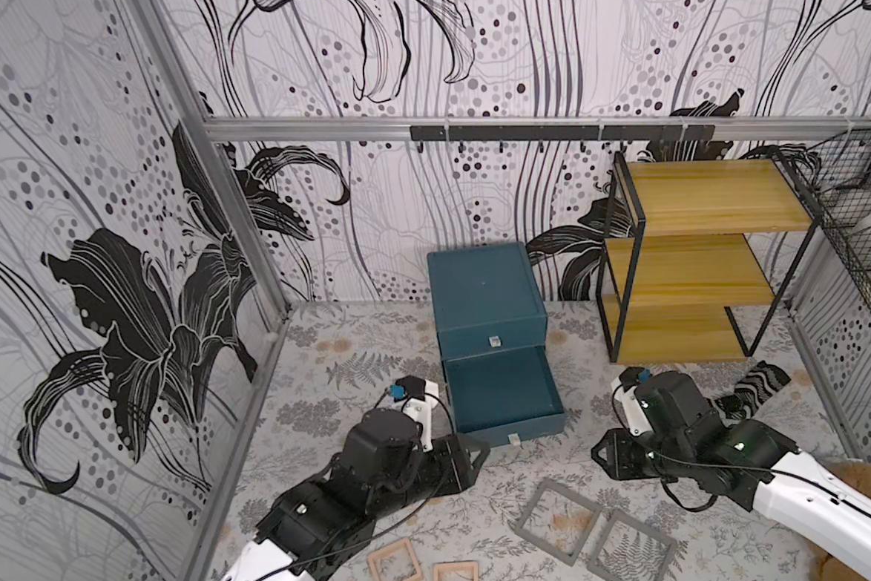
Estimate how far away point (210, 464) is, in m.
1.006
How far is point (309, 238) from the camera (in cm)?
112.9
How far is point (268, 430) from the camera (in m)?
1.032
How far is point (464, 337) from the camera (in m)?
0.920
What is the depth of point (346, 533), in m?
0.500
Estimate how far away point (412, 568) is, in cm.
85.6
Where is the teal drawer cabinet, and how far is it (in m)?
(469, 286), 0.966 m
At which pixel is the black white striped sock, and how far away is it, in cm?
(762, 378), 107.1 cm
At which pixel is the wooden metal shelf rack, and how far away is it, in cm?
(678, 253), 107.5 cm
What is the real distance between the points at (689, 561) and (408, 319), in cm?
74.2
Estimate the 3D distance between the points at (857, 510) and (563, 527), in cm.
50.2
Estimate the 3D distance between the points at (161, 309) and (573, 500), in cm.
74.3
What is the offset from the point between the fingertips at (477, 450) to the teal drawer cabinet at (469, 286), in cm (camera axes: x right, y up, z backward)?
-2.8, 24.9, -24.1
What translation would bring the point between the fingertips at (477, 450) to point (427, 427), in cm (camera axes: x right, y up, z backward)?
-5.3, 4.1, 8.4
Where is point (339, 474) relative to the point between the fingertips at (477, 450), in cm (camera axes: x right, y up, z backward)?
-12.4, 0.9, 18.9
